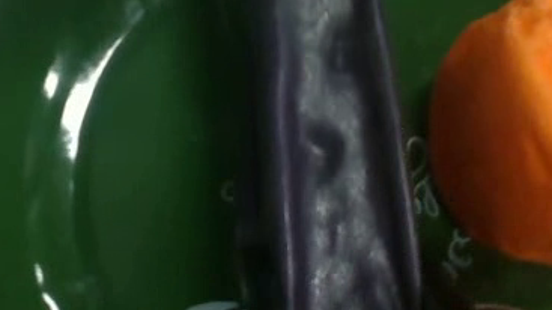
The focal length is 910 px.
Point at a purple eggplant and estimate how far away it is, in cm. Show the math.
Position in the image: (337, 230)
Opposite edges: (255, 103), (396, 96)
Size in pixels = √((396 - 255)² + (103 - 96)²) = 141 px
True size ≈ 2.8 cm
Distance from the camera = focal length · true size / size in pixels = 910 · 2.8 / 141 = 18.1 cm
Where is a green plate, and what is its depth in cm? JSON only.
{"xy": [80, 136], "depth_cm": 23.6}
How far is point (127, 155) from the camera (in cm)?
23.6
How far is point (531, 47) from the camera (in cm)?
19.1
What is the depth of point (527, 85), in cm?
18.9
